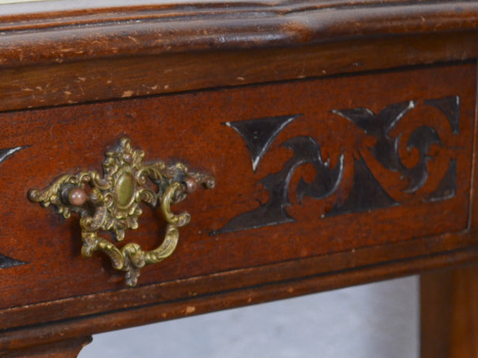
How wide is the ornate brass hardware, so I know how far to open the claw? ~10.2 centimeters
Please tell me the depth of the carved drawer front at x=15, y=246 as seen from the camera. ~108.1 centimeters
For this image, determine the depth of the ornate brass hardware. ~109.9 centimeters
